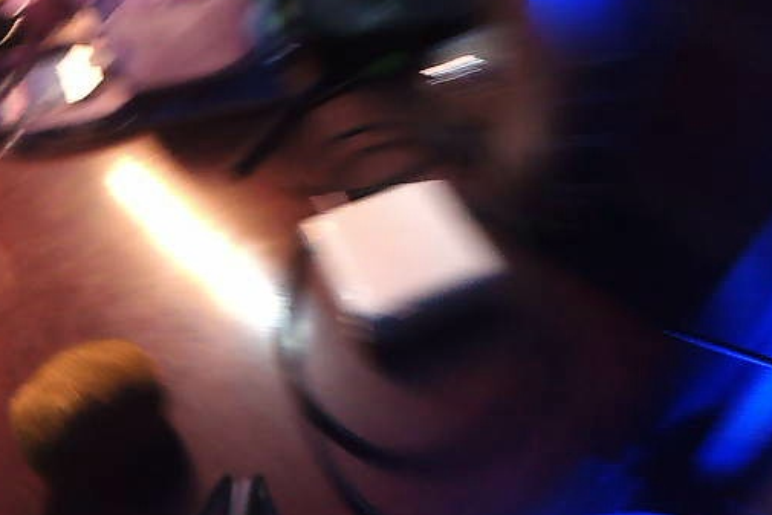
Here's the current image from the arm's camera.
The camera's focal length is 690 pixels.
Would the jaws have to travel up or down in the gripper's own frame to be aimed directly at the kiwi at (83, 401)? down
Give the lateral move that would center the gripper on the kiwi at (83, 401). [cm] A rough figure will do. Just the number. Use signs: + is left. 9
